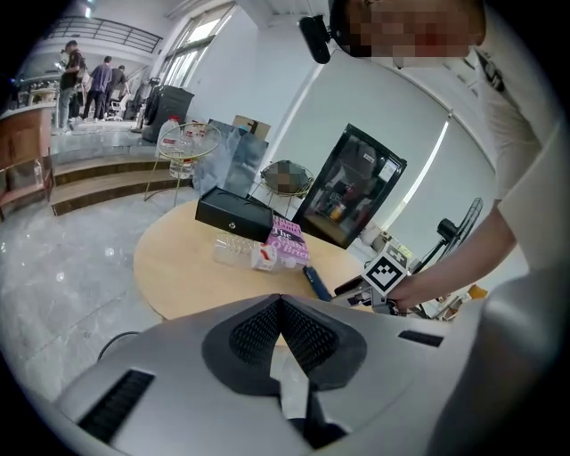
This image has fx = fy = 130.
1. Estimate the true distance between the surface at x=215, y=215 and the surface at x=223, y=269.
18 cm
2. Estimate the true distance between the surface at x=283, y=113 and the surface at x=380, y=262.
181 cm
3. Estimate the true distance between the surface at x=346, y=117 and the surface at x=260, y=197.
149 cm
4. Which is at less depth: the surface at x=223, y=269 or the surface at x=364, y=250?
the surface at x=223, y=269
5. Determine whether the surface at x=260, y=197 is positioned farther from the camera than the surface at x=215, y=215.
yes
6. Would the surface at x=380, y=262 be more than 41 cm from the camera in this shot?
no
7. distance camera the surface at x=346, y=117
124 cm
